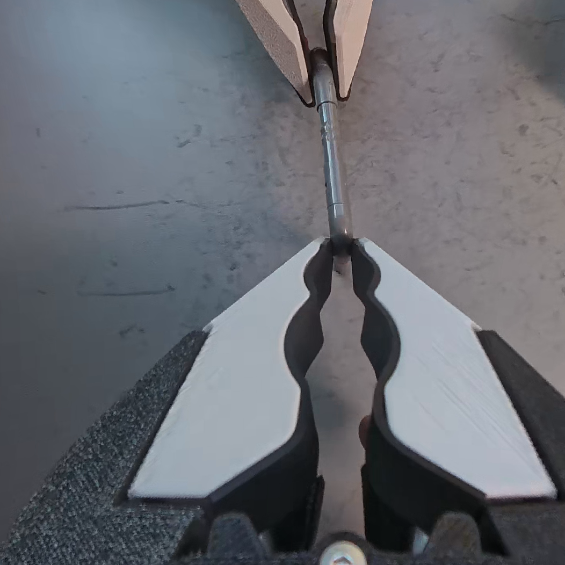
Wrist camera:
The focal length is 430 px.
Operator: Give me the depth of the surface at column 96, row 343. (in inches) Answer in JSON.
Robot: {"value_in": 7.1}
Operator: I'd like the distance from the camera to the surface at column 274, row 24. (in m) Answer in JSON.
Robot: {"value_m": 0.150}
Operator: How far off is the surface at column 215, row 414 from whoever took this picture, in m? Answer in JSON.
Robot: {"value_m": 0.078}
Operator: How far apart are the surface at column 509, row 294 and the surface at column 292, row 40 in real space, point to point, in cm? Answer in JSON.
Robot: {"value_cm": 12.2}
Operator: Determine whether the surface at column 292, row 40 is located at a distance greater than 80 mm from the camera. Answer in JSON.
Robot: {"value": true}
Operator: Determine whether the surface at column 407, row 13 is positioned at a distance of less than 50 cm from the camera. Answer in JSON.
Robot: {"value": true}
